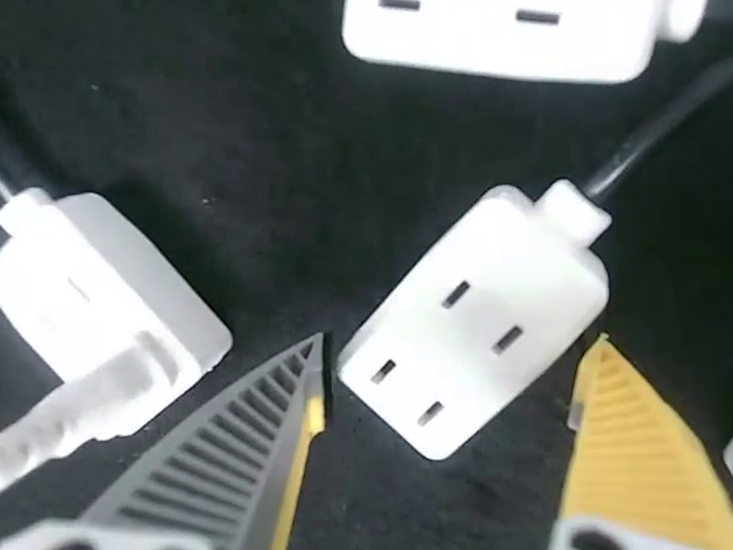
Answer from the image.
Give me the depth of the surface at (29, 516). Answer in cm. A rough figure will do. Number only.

17

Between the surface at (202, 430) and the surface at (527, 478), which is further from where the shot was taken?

surface at (527, 478)

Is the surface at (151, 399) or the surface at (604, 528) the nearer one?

surface at (604, 528)

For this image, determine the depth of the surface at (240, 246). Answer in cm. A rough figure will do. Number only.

13

